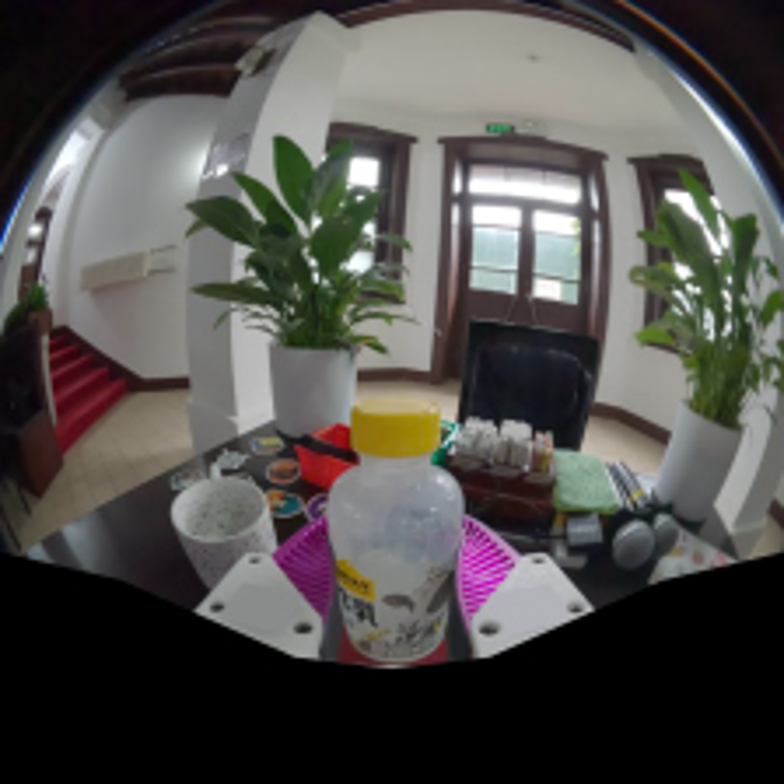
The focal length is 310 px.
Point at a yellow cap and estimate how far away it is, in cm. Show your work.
Position in the image: (379, 425)
Edges: (351, 428), (439, 428)
Apparent size = 439 - 351 = 88 px
Real size: about 3.0 cm
Depth = focal length * real size / apparent size = 310 * 3.0 / 88 = 10.6 cm
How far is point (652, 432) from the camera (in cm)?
227.0
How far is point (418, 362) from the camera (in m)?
3.45
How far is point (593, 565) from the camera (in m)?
0.24
